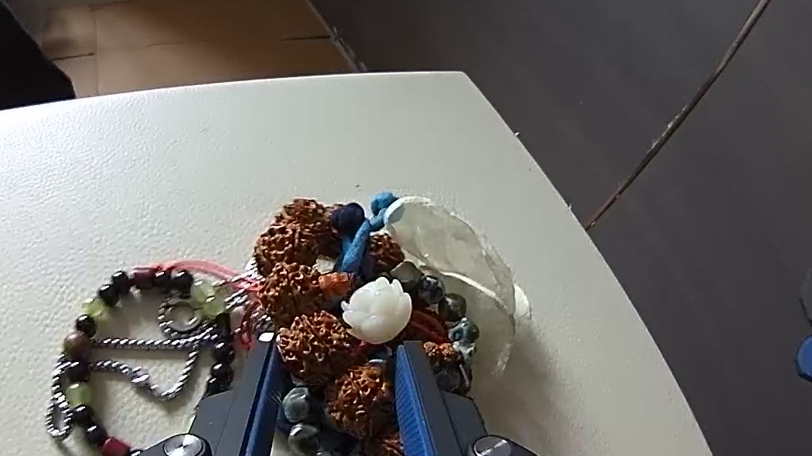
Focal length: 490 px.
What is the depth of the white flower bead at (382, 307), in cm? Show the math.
Actual size ≈ 1.7 cm
Endpoints: (352, 332), (404, 291)
Size in pixels = sqrt((404 - 352)^2 + (332 - 291)^2) = 66 px
Depth = focal length * actual size / size in pixels = 490 * 1.7 / 66 = 12.6 cm
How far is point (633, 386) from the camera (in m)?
0.179
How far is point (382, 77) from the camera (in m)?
0.267
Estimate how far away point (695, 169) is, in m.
0.435
